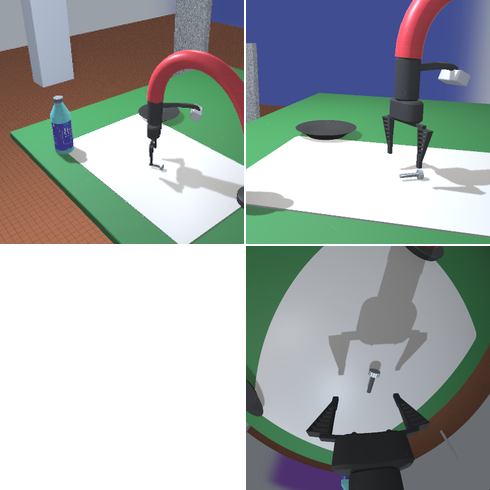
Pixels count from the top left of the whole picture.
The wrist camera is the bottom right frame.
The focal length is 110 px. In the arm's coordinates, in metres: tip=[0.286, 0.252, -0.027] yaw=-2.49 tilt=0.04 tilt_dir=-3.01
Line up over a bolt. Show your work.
Bolt: pixel (373, 374)
Where the gripper would land: (363, 384)
Offset right in the image ~ 0.015 m
Offset up in the image ~ 0.029 m
Image right, in the arm's axes = (cos(yaw), sin(yaw)) = (cos(-2.49), sin(-2.49)) = (-0.795, -0.606)
Image up, in the arm's axes = (-sin(yaw), cos(yaw)) = (0.606, -0.795)
Move = offset right * image right + offset up * image up = 0.015 * (-0.795, -0.606) + 0.029 * (0.606, -0.795) = (0.006, -0.032) m
New position = tip + move = (0.286, 0.252) + (0.006, -0.032) = (0.292, 0.220) m
Distance to move = sqrt(0.006**2 + (-0.032)**2) = 0.033 m
Lined up already (within 0.02 m)? 0.033 >= 0.02, so no
